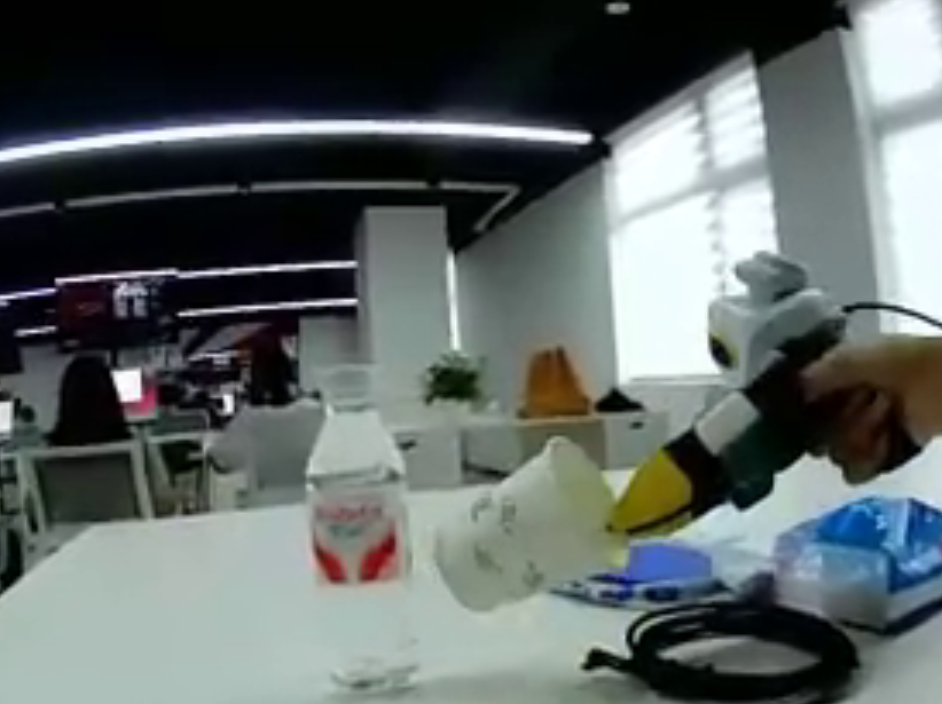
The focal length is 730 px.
Is this statement true or false: the thin white strip at (252,125) is not to the left of the paper cup at (534,534)? Return JSON. -> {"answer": "false"}
Which direction, left or right from the camera's perspective, does the thin white strip at (252,125) travel if someone pushes it directly away from the paper cup at (534,534)? Return JSON. -> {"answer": "left"}
